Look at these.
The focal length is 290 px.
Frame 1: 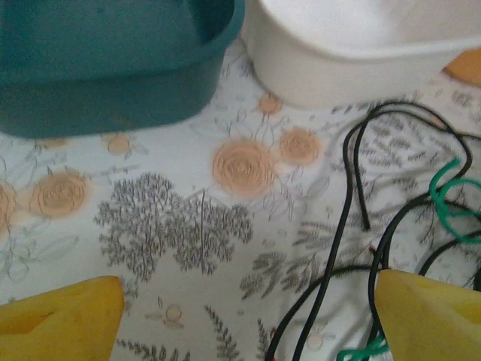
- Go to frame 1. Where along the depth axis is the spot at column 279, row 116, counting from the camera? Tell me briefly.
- About 0.204m.
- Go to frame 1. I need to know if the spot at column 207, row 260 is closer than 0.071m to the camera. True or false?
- false
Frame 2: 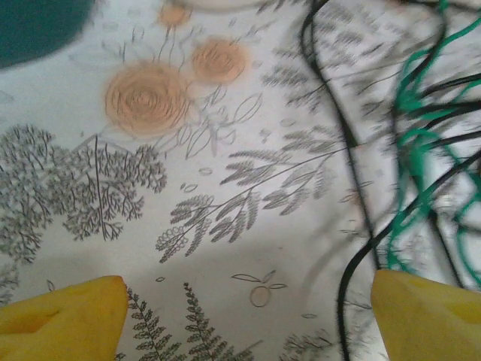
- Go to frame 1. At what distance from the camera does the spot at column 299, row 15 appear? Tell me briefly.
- Around 0.249m.
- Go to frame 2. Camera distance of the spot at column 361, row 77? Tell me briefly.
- 0.159m.
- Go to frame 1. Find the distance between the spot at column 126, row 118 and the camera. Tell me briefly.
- Somewhere near 0.159m.
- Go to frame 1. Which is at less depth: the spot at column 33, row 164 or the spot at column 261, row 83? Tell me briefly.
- Should be the spot at column 33, row 164.
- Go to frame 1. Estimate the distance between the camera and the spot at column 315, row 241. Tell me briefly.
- Close to 0.171m.
